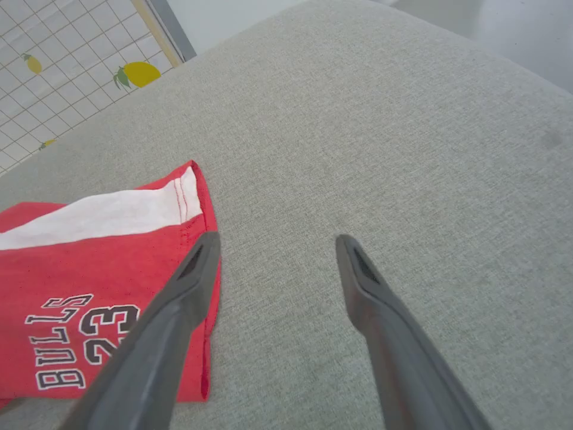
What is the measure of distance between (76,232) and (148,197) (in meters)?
0.057

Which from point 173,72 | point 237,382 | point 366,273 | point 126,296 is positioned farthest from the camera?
point 173,72

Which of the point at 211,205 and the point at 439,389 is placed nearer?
the point at 439,389

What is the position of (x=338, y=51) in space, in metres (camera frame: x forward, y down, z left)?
(0.280, -0.154, -0.049)

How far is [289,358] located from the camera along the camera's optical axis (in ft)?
0.486

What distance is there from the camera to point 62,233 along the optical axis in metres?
0.202

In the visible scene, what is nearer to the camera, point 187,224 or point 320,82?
point 187,224

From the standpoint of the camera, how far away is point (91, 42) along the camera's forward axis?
67.3 centimetres

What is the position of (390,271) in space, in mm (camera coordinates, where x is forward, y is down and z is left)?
(160, 30, -55)

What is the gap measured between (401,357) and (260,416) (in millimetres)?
104

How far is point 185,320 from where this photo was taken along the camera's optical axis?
77 mm

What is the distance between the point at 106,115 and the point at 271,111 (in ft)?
0.776

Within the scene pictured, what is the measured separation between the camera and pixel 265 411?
0.139 metres

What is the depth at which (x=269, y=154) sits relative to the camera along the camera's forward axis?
222 millimetres

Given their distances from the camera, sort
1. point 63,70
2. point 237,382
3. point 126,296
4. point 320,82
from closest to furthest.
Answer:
1. point 237,382
2. point 126,296
3. point 320,82
4. point 63,70

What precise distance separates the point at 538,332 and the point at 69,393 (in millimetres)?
242

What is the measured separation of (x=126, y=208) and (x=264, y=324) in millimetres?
137

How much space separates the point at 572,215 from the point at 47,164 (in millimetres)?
457

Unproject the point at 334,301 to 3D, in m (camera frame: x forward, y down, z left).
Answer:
(0.157, 0.046, -0.025)

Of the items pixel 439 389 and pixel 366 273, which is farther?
pixel 366 273

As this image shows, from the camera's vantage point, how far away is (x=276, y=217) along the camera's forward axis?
0.625 ft

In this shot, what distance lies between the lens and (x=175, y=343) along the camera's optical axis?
7.1 cm

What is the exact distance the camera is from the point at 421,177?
0.184 meters
